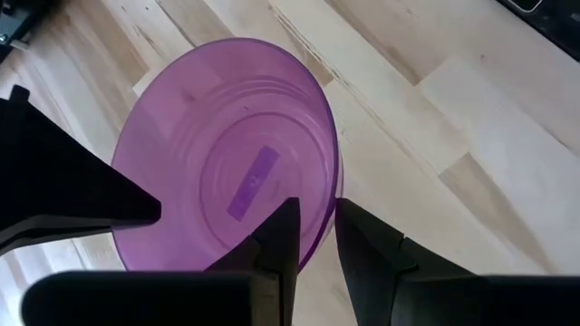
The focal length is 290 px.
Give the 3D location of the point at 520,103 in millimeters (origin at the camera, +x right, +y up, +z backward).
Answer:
(181, 50, -230)

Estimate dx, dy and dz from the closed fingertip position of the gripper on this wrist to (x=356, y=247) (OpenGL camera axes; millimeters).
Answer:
(8, -3, 29)

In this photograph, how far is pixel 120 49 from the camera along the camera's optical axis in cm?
36.8

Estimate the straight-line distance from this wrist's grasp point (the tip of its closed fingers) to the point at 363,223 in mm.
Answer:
29

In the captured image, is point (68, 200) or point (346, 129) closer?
point (68, 200)

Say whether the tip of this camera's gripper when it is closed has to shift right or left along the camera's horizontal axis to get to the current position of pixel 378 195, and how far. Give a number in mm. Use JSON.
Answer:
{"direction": "right", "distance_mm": 64}

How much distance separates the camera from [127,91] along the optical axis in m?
0.36

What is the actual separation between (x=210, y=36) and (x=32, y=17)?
288 mm

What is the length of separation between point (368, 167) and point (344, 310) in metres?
0.13

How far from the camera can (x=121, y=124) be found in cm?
35.2

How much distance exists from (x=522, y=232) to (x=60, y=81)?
0.55 meters

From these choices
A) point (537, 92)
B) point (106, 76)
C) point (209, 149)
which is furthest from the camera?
point (106, 76)

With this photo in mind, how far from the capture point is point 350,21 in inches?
11.02

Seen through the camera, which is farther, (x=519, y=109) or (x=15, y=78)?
(x=15, y=78)

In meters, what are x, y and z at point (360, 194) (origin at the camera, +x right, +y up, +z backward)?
(0.060, -0.024, -0.259)

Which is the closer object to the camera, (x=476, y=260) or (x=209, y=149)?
(x=209, y=149)

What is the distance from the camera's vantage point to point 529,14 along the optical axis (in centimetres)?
22.9

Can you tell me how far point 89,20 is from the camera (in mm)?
392

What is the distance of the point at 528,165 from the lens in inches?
8.82

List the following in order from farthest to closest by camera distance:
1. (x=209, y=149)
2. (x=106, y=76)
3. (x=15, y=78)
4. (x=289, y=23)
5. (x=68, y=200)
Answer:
1. (x=15, y=78)
2. (x=106, y=76)
3. (x=289, y=23)
4. (x=209, y=149)
5. (x=68, y=200)

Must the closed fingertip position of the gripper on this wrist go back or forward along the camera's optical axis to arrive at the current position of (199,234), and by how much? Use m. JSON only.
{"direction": "forward", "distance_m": 0.054}

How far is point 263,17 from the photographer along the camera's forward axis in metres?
0.31

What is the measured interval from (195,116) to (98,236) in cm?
27.4

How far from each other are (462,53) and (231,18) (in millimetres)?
235

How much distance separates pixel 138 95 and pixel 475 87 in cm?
35.4

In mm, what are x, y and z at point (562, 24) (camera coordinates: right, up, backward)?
(207, 109, -224)

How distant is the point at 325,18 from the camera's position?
0.29m
